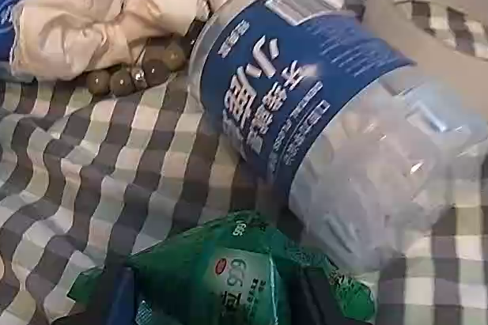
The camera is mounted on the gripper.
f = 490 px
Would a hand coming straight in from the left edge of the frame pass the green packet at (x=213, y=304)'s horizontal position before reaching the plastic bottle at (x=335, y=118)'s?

yes

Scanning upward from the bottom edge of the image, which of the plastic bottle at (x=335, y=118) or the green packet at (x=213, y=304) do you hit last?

the plastic bottle

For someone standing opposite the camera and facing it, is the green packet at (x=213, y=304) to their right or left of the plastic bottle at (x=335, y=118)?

right

